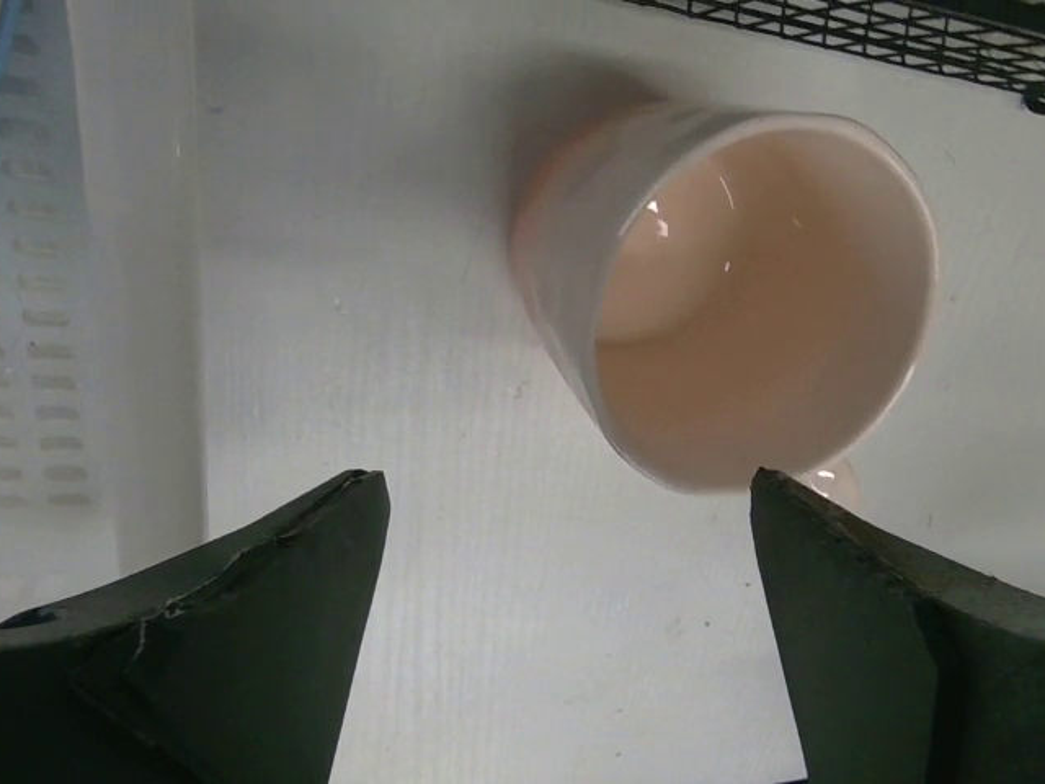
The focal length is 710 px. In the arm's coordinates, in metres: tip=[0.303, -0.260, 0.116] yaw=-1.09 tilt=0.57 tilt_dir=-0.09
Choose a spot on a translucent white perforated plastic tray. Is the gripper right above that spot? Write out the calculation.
Translucent white perforated plastic tray: at (36, 485)
Going straight down, the gripper lands at: (456, 347)
Offset right in the picture: about -0.131 m
Offset up in the picture: about -0.032 m
Picture right, in the arm's axes = (cos(yaw), sin(yaw)) = (cos(-1.09), sin(-1.09)) = (0.462, -0.887)
Picture up, in the arm's axes = (-sin(yaw), cos(yaw)) = (0.887, 0.462)
Move = offset right * picture right + offset up * picture up = -0.131 * (0.462, -0.887) + (-0.032) * (0.887, 0.462) = (-0.089, 0.101) m
New position = tip + move = (0.303, -0.260) + (-0.089, 0.101) = (0.214, -0.159) m
Distance to move = sqrt((-0.089)^2 + 0.101^2) = 0.135 m
Lined up (within 0.02 m)? 0.135 >= 0.02, so no
